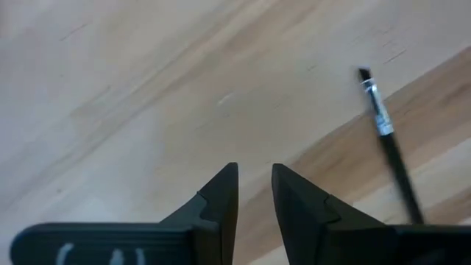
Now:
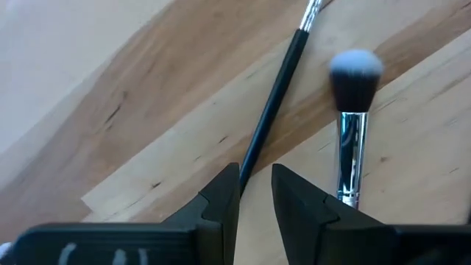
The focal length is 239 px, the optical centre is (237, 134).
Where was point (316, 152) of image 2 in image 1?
hidden
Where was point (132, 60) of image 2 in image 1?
[318, 157]
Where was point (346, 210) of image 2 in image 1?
on the gripper
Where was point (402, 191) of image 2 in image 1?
out of view
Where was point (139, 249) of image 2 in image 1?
on the gripper
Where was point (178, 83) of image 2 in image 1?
[354, 177]
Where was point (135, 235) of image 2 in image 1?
on the gripper
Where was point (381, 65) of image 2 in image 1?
out of view
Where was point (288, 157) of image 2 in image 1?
hidden
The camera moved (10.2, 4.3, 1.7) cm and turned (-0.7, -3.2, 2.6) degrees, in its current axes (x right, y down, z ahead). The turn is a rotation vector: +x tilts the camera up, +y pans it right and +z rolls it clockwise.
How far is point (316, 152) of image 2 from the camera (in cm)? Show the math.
Same point in image 1: hidden, so can't triangulate
Depth by eye ~ 11.6 cm
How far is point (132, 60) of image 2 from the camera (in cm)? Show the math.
Same point in image 1: (318, 157)
Lens distortion: small
With the camera's turn undone = (318, 157) rotated by (0.7, 3.2, -2.6) degrees = (334, 150)
Disparity in x = 334 - 132 = 202 px
Pixels from centre = 334 - 237 = 97 px
Depth = (focal length * move right - pixels from centre * move ahead) / disparity = (239 * 10.2 - 97 * 1.7) / 202 = (2437.8 - 164.9) / 202 = 2272.9 / 202 = 11.3 cm
